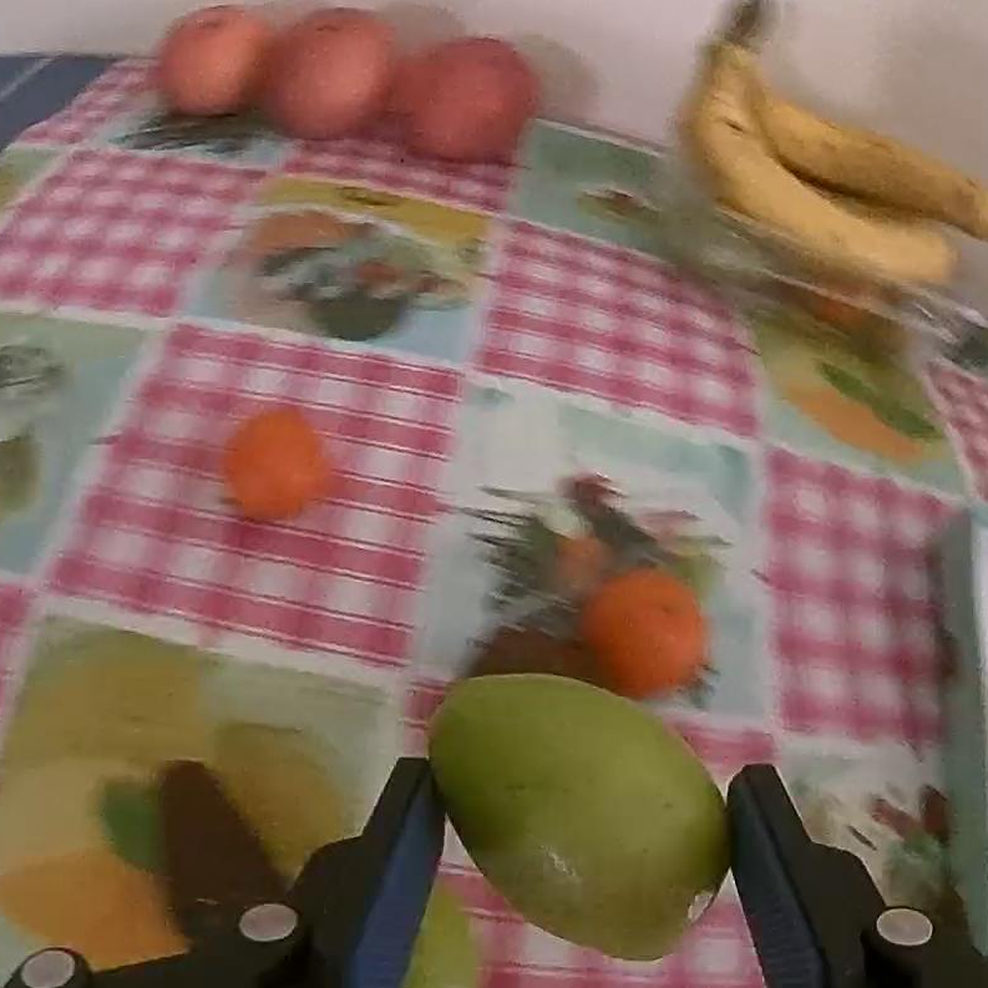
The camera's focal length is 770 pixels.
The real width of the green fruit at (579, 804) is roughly 0.048 meters.
